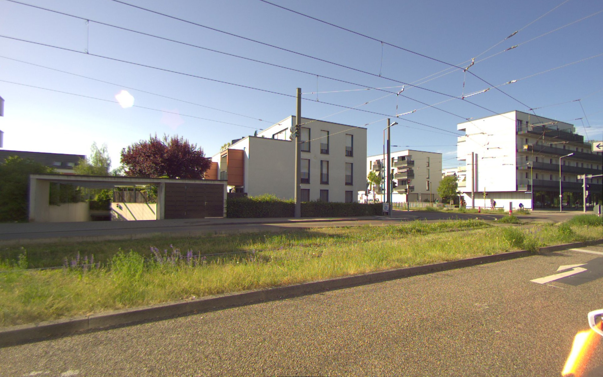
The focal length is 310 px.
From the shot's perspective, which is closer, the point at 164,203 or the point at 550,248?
the point at 550,248

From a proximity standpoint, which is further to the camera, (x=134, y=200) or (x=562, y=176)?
(x=562, y=176)

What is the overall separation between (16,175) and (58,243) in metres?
13.2

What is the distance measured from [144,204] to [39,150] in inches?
2007

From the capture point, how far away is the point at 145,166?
2717cm

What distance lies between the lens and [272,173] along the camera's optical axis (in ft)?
92.0

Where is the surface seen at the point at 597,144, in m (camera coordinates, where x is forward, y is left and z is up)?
(15.55, -14.77, 2.22)

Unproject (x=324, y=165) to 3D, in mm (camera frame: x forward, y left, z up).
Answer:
(31385, -2143, 2455)

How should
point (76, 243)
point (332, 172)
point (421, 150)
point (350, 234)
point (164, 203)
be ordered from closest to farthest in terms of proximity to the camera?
point (76, 243), point (350, 234), point (164, 203), point (332, 172), point (421, 150)

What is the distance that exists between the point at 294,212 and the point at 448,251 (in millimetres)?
17821

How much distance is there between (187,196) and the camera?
20.8 meters

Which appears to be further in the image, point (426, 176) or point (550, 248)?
point (426, 176)

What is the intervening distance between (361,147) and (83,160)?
46.9 metres

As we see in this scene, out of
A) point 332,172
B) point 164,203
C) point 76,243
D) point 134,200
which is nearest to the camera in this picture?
point 76,243

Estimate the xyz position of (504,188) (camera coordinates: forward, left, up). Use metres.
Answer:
(55.78, -36.14, 0.36)

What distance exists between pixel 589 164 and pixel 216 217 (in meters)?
82.3

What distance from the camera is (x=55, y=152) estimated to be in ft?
199

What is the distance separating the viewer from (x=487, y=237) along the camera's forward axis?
9.48m

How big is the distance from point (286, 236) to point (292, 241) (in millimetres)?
1065

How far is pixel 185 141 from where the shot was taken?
2927 centimetres

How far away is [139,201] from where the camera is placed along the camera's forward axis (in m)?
26.4

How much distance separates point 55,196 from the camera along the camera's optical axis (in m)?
21.5

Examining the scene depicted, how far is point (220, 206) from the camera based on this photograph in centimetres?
2195
